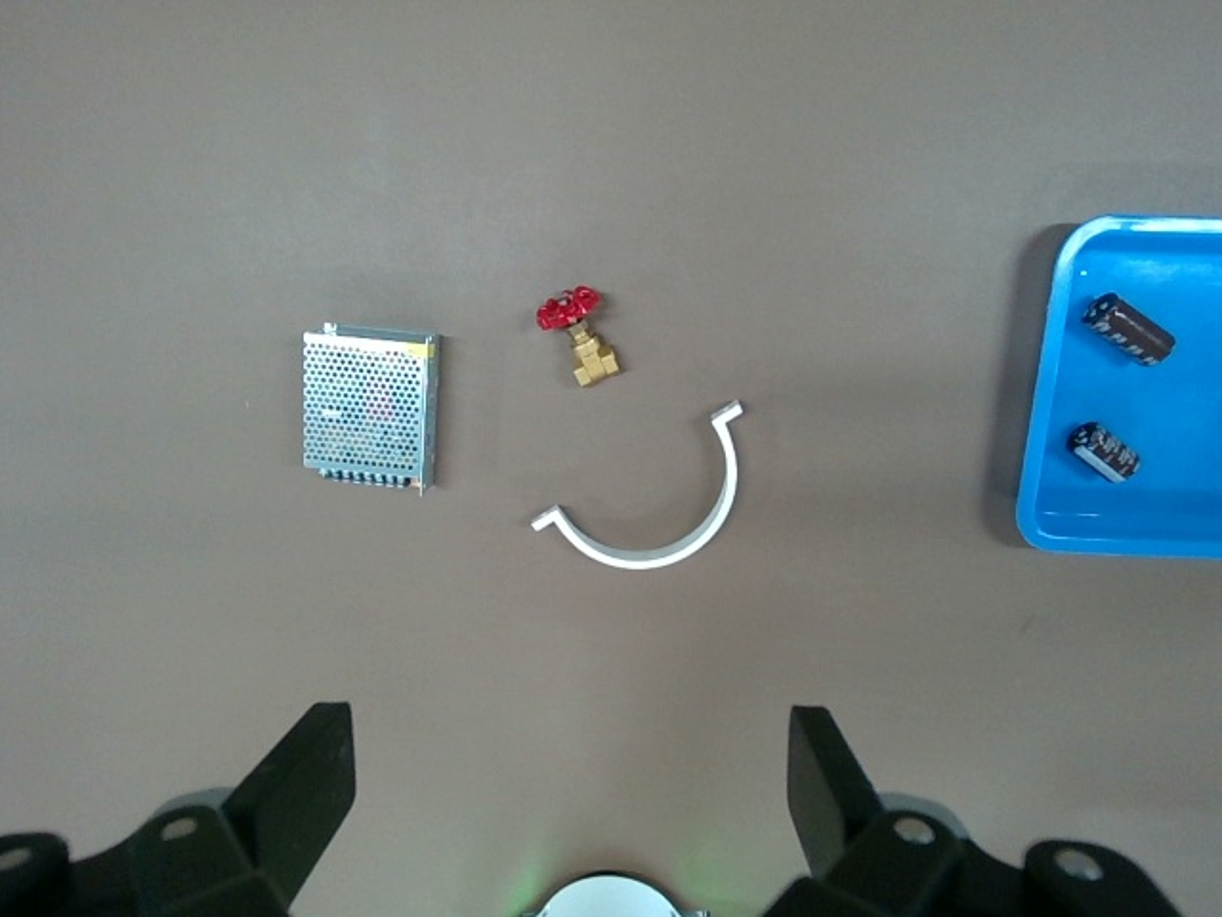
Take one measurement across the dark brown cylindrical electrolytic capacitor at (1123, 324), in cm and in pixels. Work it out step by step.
True span ≈ 6.7 cm
Opposite edges: (1093, 303), (1165, 354)
Span in the image = √((1165 − 1093)² + (354 − 303)²) = 88 px
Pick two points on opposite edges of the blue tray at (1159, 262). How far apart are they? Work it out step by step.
True span ≈ 26.6 cm
Opposite edges: (1119, 216), (1119, 553)
Span in the image = 553 − 216 = 337 px
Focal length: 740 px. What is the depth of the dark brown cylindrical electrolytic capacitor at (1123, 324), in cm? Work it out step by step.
Distance from the camera = focal length × true span / span in the image = 740 × 6.7 / 88 = 56.3 cm
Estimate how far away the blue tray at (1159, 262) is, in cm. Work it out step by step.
Distance from the camera = focal length × true span / span in the image = 740 × 26.6 / 337 = 58.4 cm
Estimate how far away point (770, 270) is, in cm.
59.2
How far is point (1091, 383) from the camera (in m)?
0.600
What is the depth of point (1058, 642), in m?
0.656
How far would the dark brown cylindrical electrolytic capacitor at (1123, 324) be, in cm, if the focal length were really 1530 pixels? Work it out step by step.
Distance from the camera = focal length × true span / span in the image = 1530 × 6.7 / 88 = 116.5 cm
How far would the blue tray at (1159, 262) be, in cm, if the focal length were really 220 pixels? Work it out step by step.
Distance from the camera = focal length × true span / span in the image = 220 × 26.6 / 337 = 17.4 cm
